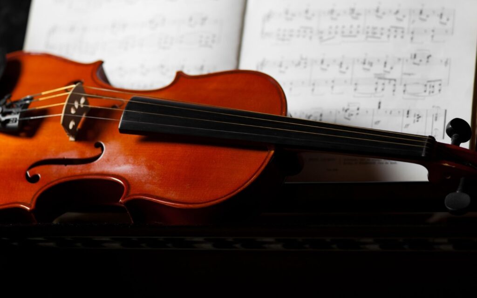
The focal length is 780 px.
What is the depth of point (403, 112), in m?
0.634
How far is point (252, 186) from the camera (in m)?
0.551
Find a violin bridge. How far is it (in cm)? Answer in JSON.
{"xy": [74, 111], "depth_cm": 61.9}
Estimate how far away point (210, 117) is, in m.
0.572
